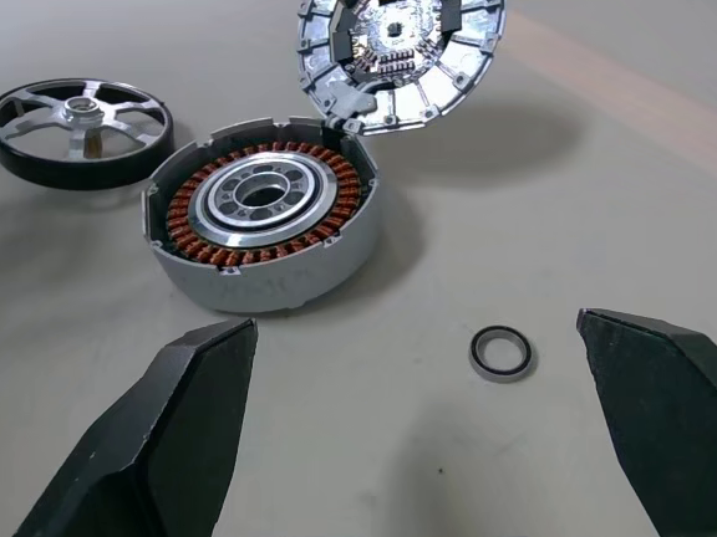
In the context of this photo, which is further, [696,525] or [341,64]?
[341,64]

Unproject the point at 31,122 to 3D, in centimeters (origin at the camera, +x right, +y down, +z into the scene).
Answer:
(-16.2, -7.3, 24.2)

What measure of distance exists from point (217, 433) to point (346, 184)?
13.5 cm

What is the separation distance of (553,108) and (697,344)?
0.759ft

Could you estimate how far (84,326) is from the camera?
19.4 cm

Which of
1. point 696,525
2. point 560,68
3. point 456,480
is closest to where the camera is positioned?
point 696,525

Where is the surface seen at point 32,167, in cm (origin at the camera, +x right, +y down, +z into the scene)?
(-14.7, -4.6, 22.0)

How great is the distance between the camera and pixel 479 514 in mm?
136

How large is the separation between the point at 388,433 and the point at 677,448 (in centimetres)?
9.6

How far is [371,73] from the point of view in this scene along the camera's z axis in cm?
21.4

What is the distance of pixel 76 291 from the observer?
20.7 centimetres

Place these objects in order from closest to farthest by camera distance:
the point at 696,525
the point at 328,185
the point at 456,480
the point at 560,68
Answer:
the point at 696,525, the point at 456,480, the point at 328,185, the point at 560,68

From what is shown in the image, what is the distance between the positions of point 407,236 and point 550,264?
0.06 m

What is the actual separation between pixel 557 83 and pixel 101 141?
25.9 cm

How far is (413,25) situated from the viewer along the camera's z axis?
208 mm

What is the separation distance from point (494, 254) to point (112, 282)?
0.16 m

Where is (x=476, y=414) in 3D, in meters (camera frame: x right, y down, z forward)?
(0.038, 0.047, 0.155)

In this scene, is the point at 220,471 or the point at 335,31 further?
the point at 335,31

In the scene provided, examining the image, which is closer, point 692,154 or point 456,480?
point 456,480

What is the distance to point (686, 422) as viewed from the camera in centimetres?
6.9

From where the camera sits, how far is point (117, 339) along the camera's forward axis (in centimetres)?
18.9

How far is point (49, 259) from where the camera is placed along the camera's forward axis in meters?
0.22

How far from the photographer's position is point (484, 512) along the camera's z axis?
13.5 centimetres
